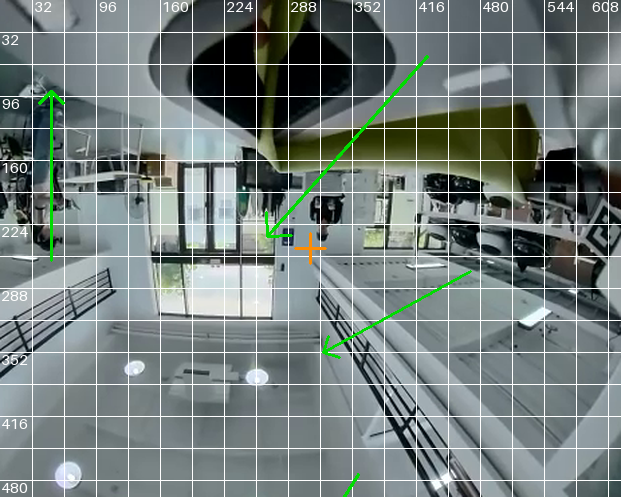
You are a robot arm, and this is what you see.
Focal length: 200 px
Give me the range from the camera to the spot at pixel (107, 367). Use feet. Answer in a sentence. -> The spot at pixel (107, 367) sits about 10.6 ft away.
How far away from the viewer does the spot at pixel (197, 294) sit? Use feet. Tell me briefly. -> Around 16.2 ft.
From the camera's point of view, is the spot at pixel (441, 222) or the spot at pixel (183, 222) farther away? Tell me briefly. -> The spot at pixel (183, 222), by depth.
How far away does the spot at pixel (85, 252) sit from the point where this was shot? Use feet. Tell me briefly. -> 11.4 ft from the camera.
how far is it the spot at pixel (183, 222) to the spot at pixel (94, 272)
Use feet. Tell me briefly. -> roughly 8.8 ft
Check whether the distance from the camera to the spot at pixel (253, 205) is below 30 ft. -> Yes.
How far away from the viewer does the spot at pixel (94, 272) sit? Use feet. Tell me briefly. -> 10.5 ft, roughly.
